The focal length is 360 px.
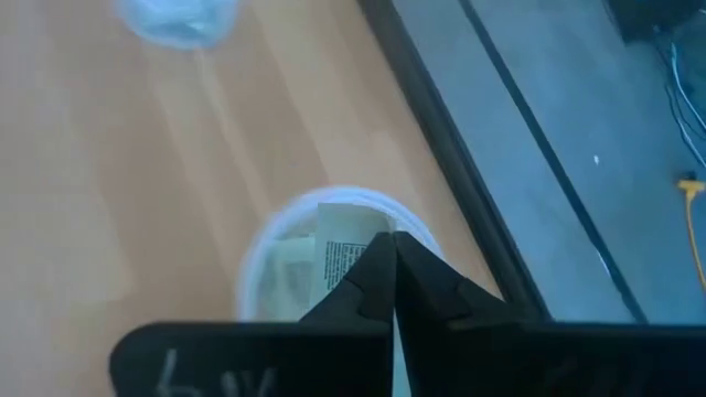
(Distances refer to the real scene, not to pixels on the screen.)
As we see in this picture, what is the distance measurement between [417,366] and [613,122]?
1996 millimetres

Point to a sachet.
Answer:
[370,234]

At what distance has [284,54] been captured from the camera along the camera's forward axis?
291mm

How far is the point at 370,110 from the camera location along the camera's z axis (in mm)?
304

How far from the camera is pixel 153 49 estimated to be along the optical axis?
0.838ft

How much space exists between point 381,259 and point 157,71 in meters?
0.245

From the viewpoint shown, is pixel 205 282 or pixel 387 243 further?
pixel 205 282

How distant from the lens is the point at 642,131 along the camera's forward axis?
1690 millimetres

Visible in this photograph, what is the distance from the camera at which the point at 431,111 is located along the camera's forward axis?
0.310 meters

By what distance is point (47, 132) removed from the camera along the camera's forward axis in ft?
0.718

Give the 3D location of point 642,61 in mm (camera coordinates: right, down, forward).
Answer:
(1530, -720, 1872)

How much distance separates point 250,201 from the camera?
25.0 cm

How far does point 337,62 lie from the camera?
30.7 centimetres

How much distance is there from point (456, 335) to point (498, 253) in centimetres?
26.3

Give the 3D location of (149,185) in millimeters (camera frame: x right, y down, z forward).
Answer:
(-131, -8, 231)

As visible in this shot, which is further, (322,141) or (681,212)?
(681,212)

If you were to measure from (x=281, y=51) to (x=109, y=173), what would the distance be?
6.15 inches

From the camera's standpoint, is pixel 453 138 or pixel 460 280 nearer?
pixel 460 280
